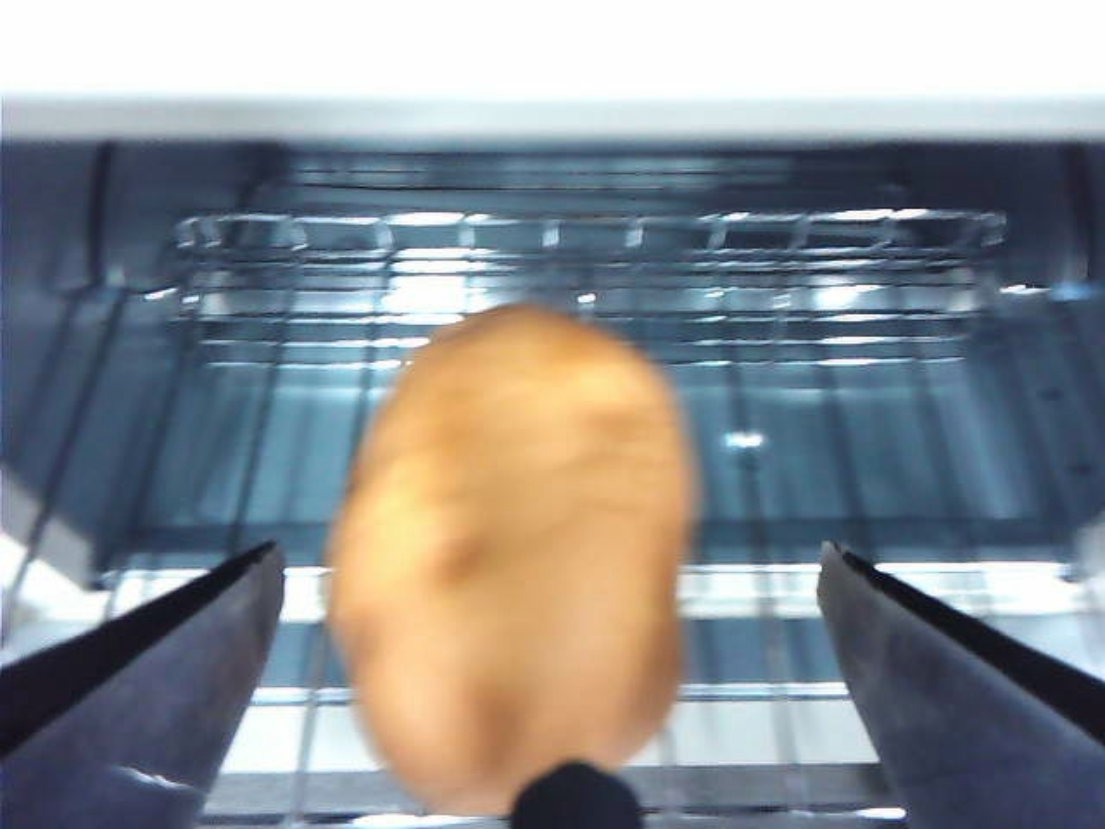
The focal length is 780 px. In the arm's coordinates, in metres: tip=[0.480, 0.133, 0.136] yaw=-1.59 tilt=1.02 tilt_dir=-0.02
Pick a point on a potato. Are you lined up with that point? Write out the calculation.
Potato: pixel (520, 553)
Spot straight below the gripper: (565, 568)
Gap right in the image ≈ -0.008 m
Gap up in the image ≈ 0.002 m
Image right, in the arm's axes = (cos(yaw), sin(yaw)) = (cos(-1.59), sin(-1.59)) = (-0.019, -1.000)
Image up, in the arm's axes = (-sin(yaw), cos(yaw)) = (1.000, -0.019)
Move = gap right · image right + gap up · image up = -0.008 · (-0.019, -1.000) + 0.002 · (1.000, -0.019) = (0.002, 0.008) m
Target = tip + move = (0.480, 0.133) + (0.002, 0.008) = (0.482, 0.141) m
Length of the move = √(0.002² + 0.008²) = 0.008 m
Lined up (within 0.02 m)? 0.008 < 0.02, so yes
